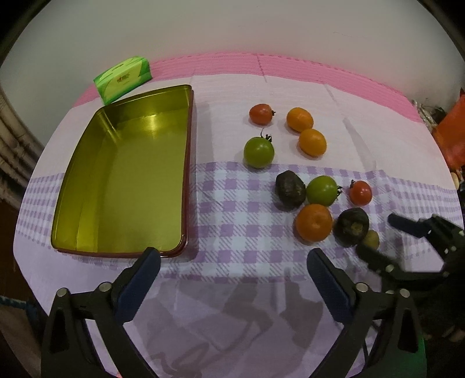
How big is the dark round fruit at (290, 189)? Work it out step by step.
Real span ≈ 3.8 cm
Endpoints: (281, 173), (300, 205)
Apparent span = √((300 − 281)² + (205 − 173)²) = 37 px
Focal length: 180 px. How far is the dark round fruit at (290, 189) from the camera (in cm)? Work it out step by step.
Depth = focal length × real span ÷ apparent span = 180 × 3.8 ÷ 37 = 18.5 cm
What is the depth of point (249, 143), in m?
0.192
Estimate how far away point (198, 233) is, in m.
0.177
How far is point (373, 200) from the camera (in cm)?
19.2
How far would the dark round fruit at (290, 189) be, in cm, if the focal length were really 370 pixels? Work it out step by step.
Depth = focal length × real span ÷ apparent span = 370 × 3.8 ÷ 37 = 38.0 cm
